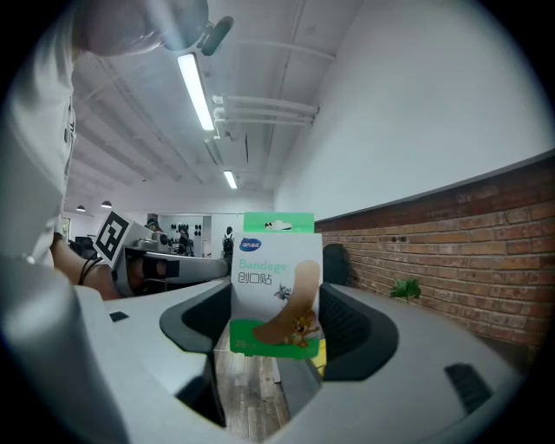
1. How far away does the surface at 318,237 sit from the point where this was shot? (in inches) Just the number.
3.8
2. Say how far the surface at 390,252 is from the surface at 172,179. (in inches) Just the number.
261.7
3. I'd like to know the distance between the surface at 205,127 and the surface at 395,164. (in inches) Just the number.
92.6
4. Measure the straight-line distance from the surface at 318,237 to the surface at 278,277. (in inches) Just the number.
1.7
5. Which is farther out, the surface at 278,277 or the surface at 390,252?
surface at 390,252
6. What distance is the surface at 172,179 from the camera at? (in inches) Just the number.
173.9
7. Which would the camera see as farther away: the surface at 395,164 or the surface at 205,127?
surface at 205,127
